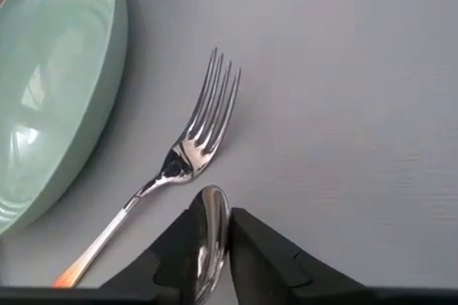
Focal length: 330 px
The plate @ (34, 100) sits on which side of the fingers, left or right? Left for the plate.
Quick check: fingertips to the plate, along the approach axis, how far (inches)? 8.0 inches.
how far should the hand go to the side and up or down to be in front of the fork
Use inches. Roughly 0.3 inches to the left and 0.1 inches up.
